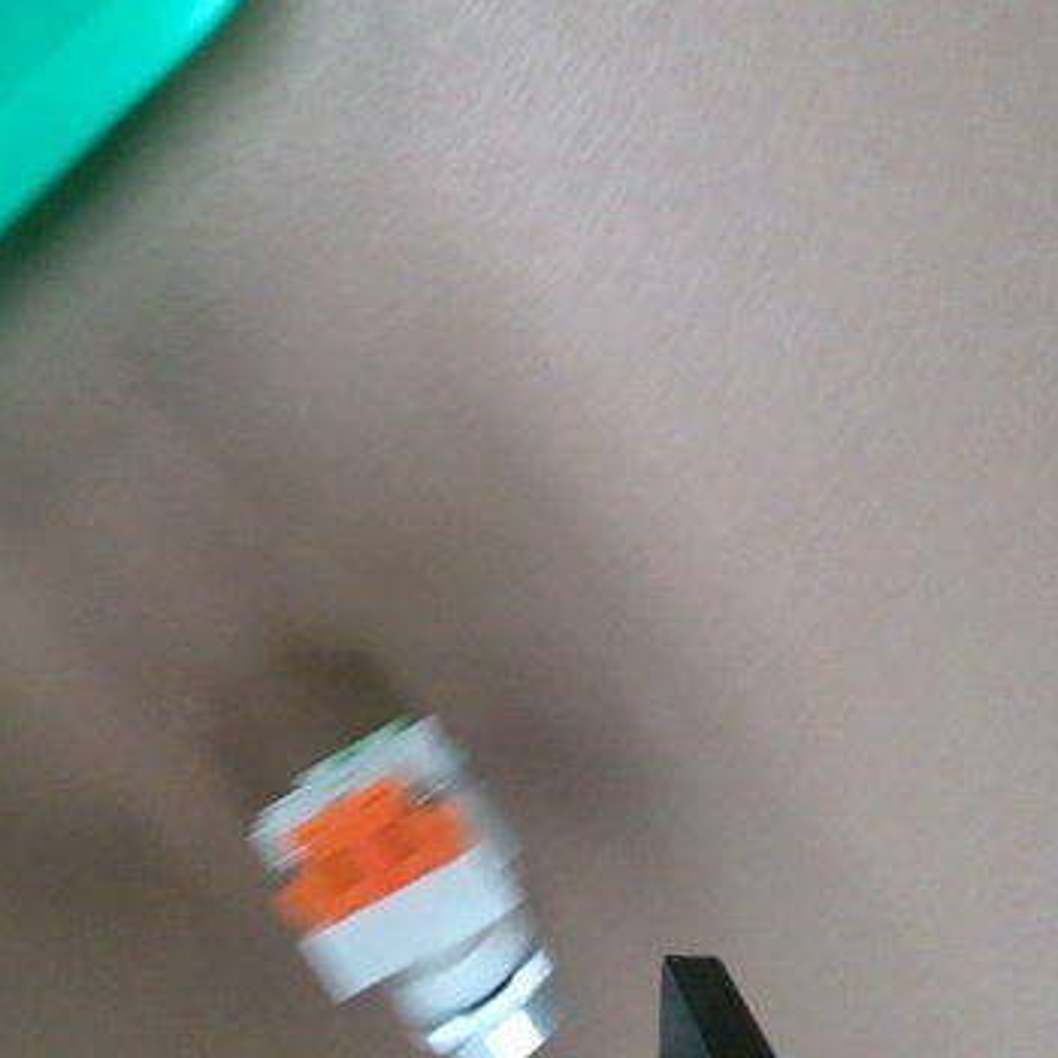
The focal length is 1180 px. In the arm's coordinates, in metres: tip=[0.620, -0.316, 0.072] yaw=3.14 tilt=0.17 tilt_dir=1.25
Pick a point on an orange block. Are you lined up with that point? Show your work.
Orange block: at (400, 893)
Going straight down, the gripper lands at: (351, 812)
Offset right in the picture ≈ 0.009 m
Offset up in the picture ≈ -0.016 m
Picture right, in the arm's axes = (cos(yaw), sin(yaw)) = (cos(3.14), sin(3.14)) = (-1.000, 0.002)
Picture up, in the arm's axes = (-sin(yaw), cos(yaw)) = (-0.002, -1.000)
Move = offset right × picture right + offset up × picture up = 0.009 × (-1.000, 0.002) + (-0.016) × (-0.002, -1.000) = (-0.009, 0.016) m
Target = tip + move = (0.620, -0.316) + (-0.009, 0.016) = (0.611, -0.300) m
Length of the move = √((-0.009)² + 0.016²) = 0.018 m
Lined up (within 0.02 m)? 0.018 < 0.02, so yes
